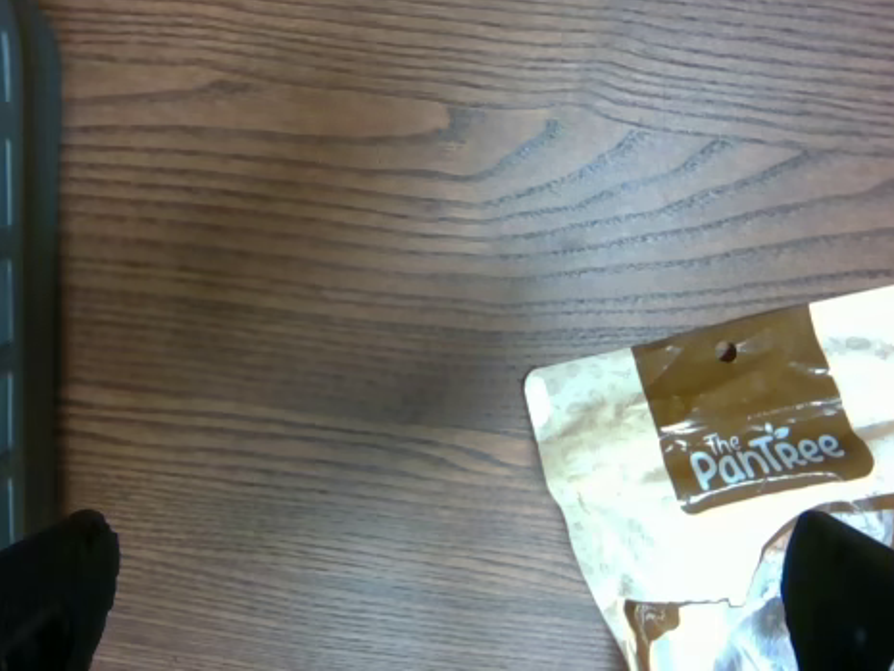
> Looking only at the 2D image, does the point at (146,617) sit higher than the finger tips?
No.
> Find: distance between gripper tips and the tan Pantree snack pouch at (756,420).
I estimate 8 inches.
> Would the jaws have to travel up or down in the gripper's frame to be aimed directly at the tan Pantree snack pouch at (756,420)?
The gripper should go down.
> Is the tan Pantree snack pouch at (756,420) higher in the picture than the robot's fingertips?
Yes.
